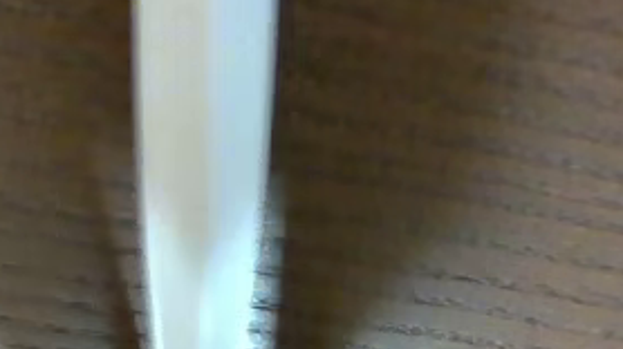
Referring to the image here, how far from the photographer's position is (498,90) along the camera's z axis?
7.1 cm

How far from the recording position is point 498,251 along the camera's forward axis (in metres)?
0.081

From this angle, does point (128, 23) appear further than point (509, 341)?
No

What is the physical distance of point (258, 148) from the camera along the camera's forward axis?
6.9 centimetres

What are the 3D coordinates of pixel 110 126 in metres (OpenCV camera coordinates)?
(-0.019, -0.005, 0.067)

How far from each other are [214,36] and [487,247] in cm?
3.8

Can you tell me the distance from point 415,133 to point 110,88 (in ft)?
0.095

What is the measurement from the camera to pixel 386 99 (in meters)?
0.070

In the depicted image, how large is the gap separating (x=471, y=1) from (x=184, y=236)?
34mm

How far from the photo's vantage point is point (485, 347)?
0.088 m

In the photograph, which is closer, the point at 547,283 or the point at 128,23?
the point at 128,23

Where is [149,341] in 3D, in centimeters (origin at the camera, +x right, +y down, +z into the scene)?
(-1.9, 1.9, 8.1)

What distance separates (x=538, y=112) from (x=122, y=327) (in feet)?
0.160

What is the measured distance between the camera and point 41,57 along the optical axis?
6.3cm

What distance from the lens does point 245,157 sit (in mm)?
69

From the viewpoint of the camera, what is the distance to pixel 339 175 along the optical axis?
0.073 metres

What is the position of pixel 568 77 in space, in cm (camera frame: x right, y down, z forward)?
(2.3, -0.9, 7.1)

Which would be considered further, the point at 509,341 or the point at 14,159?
the point at 509,341

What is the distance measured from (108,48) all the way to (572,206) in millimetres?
49

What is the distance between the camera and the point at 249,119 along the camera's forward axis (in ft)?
0.219
